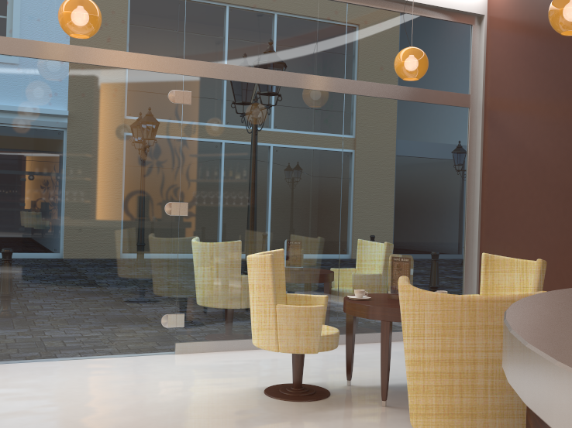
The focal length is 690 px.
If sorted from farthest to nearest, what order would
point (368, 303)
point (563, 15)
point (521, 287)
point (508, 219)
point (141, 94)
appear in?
point (508, 219) → point (141, 94) → point (521, 287) → point (368, 303) → point (563, 15)

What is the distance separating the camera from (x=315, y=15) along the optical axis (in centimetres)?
667

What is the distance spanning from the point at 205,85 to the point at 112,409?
10.0 ft

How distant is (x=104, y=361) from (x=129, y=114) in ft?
6.96

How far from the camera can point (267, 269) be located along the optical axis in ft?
15.2

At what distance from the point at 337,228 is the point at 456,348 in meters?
4.03

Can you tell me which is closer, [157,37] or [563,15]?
[563,15]

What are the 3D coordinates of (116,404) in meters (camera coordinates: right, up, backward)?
(-1.11, -1.25, -4.53)

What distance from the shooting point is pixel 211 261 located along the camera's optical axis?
6.28 meters

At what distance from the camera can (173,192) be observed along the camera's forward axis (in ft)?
20.1

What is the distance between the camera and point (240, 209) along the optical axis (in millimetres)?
6384

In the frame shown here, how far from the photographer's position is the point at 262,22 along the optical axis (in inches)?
254

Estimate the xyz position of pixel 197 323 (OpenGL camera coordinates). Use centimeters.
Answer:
(-80, -100, -623)

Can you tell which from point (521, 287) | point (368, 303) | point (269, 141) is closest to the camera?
point (368, 303)

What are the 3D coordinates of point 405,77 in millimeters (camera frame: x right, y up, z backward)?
(1041, 1186, -5967)

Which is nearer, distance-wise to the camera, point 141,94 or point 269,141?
point 141,94

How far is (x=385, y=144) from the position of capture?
23.0 ft

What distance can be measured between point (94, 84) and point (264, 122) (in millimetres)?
1573

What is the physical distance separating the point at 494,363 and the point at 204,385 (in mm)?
2826

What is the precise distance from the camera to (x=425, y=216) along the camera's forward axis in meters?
7.23

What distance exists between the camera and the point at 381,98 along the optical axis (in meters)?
6.99

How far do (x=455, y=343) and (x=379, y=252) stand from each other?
4216 millimetres

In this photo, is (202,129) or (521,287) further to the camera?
(202,129)
